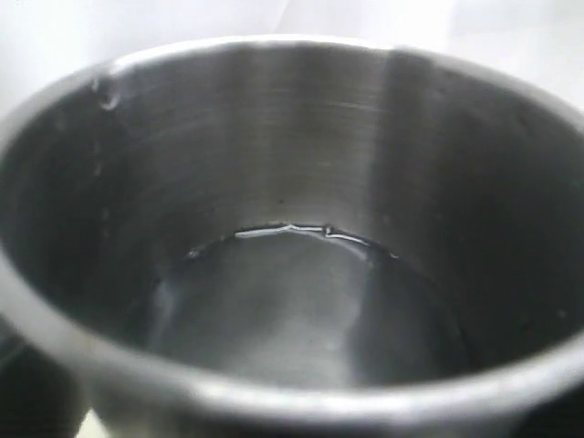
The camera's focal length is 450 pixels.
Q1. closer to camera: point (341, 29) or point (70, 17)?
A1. Point (70, 17)

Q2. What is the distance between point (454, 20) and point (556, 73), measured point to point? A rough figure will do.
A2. 10 centimetres

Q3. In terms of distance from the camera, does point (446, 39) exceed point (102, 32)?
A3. Yep

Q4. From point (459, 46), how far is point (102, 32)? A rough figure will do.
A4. 19 centimetres

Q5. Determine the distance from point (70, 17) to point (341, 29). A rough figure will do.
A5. 12 centimetres

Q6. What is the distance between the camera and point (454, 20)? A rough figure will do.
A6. 24 centimetres

